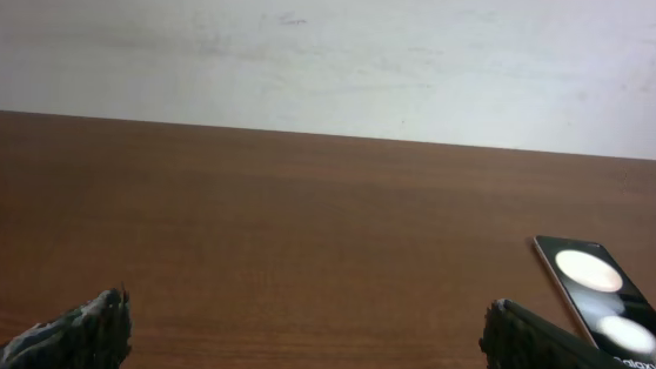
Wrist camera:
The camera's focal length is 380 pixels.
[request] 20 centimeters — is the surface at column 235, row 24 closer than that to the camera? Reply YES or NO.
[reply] NO.
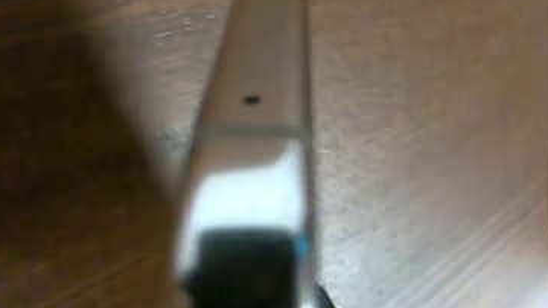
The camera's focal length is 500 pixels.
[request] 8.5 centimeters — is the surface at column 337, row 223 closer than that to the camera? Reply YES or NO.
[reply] NO.
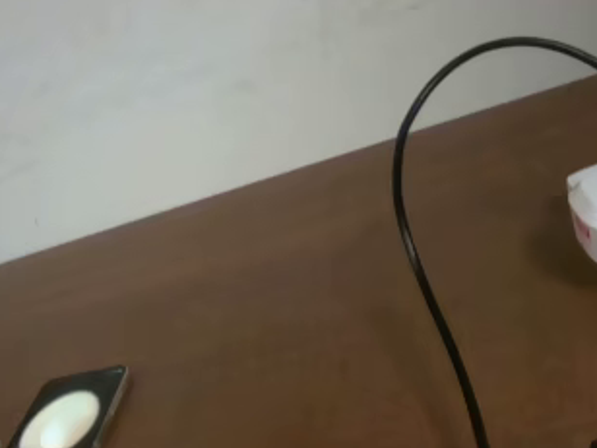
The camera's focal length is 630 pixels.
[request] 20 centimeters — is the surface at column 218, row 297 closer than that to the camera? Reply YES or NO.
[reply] NO.
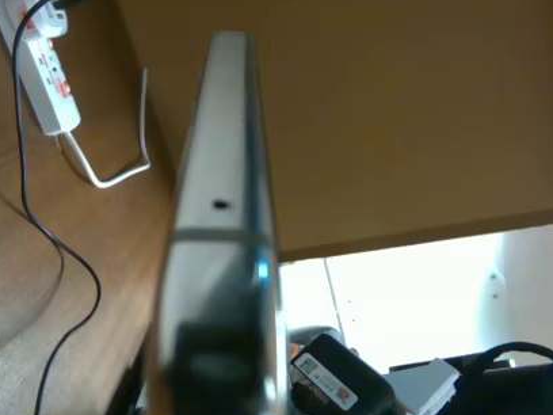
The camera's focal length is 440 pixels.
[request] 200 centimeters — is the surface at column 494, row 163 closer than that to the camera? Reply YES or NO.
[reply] YES.
